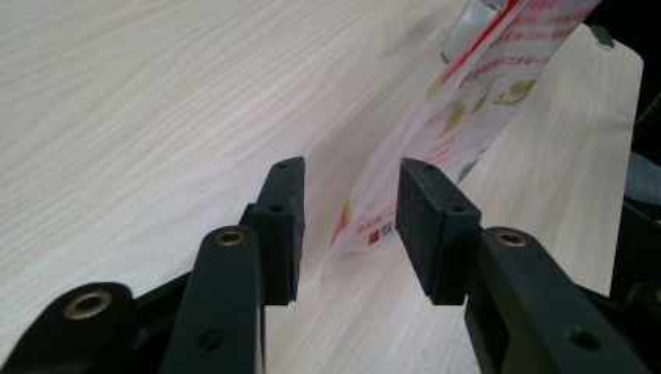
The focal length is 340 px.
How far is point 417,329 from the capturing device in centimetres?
19.1

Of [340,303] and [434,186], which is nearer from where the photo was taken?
[434,186]

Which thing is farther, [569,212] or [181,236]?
[569,212]

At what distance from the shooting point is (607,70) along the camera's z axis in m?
0.40

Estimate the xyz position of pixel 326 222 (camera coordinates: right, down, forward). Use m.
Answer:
(-0.002, 0.022, 0.215)

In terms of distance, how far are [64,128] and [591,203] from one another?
1.281ft

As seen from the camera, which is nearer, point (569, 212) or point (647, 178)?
point (569, 212)

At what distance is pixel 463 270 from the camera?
0.08 metres

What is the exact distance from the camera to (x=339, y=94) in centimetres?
28.2

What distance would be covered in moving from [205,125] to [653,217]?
151.0 cm

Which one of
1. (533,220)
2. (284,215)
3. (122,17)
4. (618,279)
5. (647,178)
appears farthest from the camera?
(647,178)

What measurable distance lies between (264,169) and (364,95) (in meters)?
0.12

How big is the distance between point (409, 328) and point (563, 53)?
39.7cm

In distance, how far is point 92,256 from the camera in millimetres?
176

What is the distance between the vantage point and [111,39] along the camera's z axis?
26.2 centimetres

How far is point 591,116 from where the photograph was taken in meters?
0.34

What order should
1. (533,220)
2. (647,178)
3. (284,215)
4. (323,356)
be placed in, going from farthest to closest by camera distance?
1. (647,178)
2. (533,220)
3. (323,356)
4. (284,215)

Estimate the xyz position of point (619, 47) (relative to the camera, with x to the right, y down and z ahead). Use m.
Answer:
(0.381, -0.184, 0.443)

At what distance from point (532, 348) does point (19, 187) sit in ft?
0.81

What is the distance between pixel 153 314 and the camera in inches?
2.59

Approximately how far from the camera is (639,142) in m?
1.19

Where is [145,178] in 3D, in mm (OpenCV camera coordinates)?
(-113, -5, 206)
